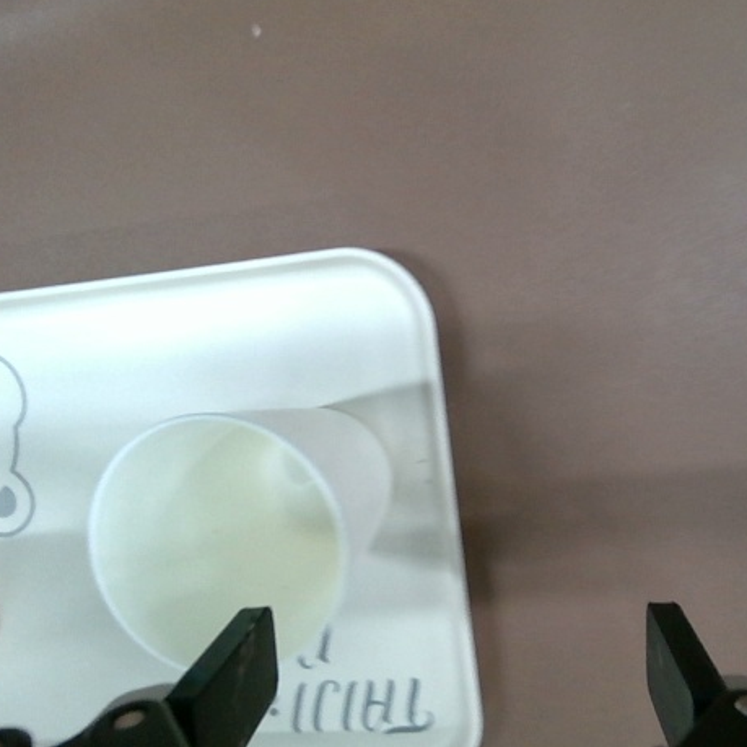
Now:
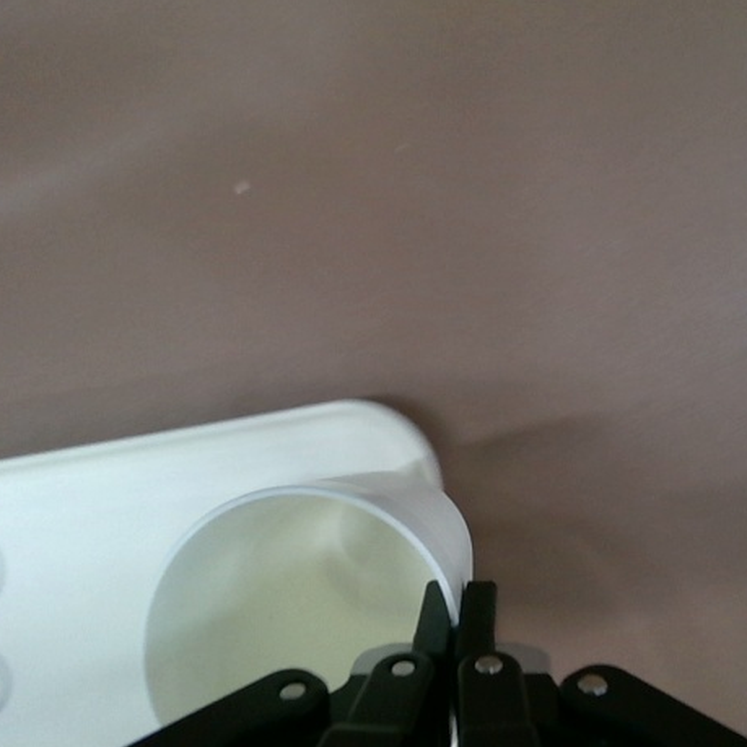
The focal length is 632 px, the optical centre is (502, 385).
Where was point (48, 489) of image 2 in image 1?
[64, 321]
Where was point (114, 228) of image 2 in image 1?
[131, 65]
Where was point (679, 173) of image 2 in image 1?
[701, 36]
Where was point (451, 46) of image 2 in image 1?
out of view
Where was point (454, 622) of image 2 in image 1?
on the gripper
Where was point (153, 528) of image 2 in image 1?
[164, 364]
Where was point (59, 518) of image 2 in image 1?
[75, 350]
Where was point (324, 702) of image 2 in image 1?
on the gripper
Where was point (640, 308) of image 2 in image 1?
[649, 174]
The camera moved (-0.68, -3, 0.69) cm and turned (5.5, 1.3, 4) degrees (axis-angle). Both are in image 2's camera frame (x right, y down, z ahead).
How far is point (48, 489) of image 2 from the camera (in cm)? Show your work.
In image 1: (64, 321)
Lens distortion: small
With the camera's turn undone = (64, 321) rotated by (-5.5, -1.3, -4) degrees = (42, 413)
Shift in y = 413 − 489 = -76 px
Pixels from centre = 413 − 385 = 28 px
Depth = (focal length × move down − pixels from centre × move ahead) / shift = (632 × (-3) − 28 × 0.69) / (-76) = (-1896 − 19.32) / (-76) = -1915.32 / (-76) = 25.2 cm
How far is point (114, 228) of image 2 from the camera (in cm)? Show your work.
In image 1: (131, 65)
Lens distortion: small
With the camera's turn undone = (131, 65) rotated by (-5.5, -1.3, -4) degrees = (108, 160)
Shift in y = 160 − 228 = -68 px
Pixels from centre = 160 − 385 = -225 px
Depth = (focal length × move down − pixels from centre × move ahead) / shift = (632 × (-3) − (-225) × 0.69) / (-68) = (-1896 − (-155.25)) / (-68) = -1740.75 / (-68) = 25.6 cm
